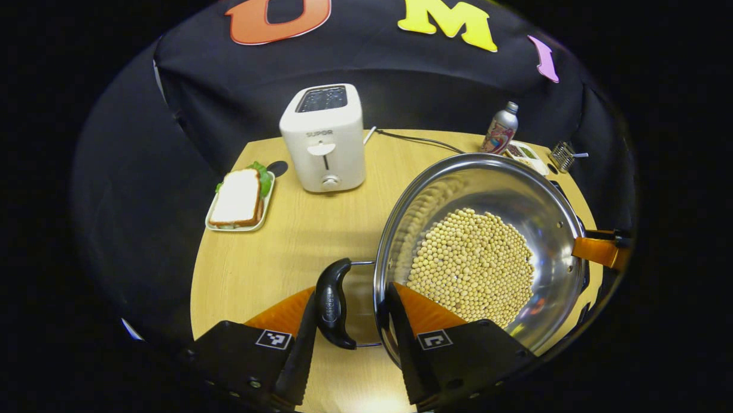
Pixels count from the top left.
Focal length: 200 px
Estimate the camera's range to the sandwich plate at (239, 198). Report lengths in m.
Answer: 0.288 m
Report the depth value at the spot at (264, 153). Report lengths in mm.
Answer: 426 mm
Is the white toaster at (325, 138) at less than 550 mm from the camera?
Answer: Yes
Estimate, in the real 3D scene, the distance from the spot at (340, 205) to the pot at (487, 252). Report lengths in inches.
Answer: 9.6 in
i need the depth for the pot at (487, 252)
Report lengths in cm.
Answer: 18.5 cm
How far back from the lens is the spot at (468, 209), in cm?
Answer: 20.5 cm
